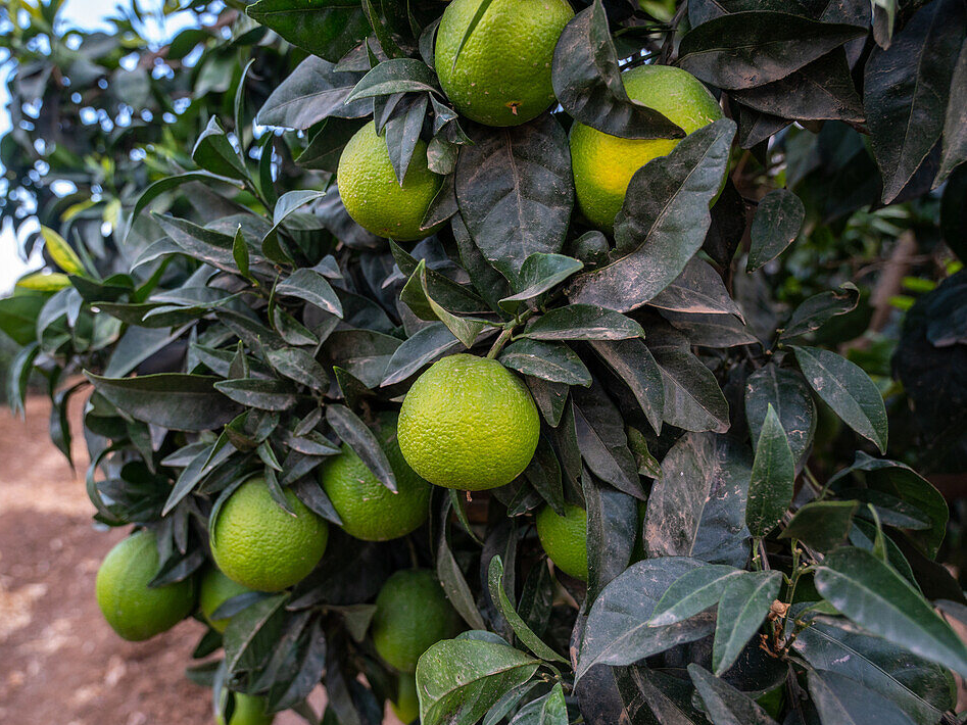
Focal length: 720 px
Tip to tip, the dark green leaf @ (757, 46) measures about nine centimetres.
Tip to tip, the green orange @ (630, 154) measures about eight centimetres.
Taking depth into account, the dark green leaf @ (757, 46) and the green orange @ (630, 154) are eight centimetres apart.
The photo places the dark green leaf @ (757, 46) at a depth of thirty-four centimetres.
